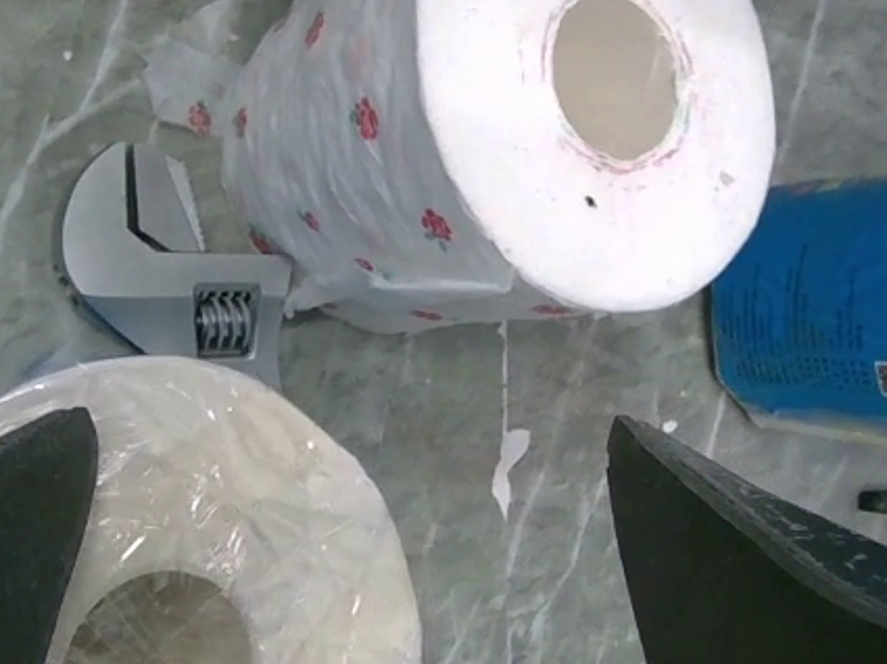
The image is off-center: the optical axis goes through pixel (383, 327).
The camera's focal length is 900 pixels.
Q: how far is the blue-wrapped paper towel roll from the camera along each axis (x right, y down, z forward)? give three numbers in inches.
A: [6.5, 0.1, 12.0]
